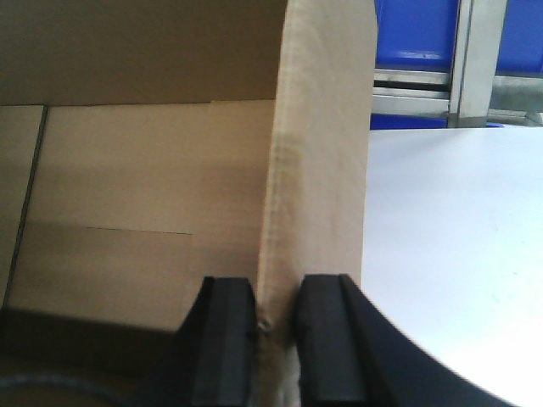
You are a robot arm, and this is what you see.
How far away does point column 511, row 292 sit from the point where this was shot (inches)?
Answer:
19.5 in
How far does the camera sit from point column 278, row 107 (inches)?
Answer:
4.2 in
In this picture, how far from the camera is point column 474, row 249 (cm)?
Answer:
53.2 cm
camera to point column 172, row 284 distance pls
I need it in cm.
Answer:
37.4 cm
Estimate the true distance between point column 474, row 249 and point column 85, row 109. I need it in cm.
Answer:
47.3 cm
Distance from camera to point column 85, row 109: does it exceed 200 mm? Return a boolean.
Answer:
True
